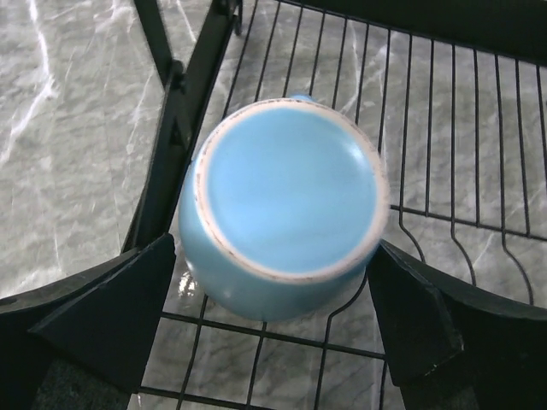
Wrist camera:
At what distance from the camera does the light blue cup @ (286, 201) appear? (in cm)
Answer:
approximately 9.6 cm
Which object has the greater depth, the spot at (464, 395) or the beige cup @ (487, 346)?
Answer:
not found
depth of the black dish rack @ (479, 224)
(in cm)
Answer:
approximately 24.3 cm
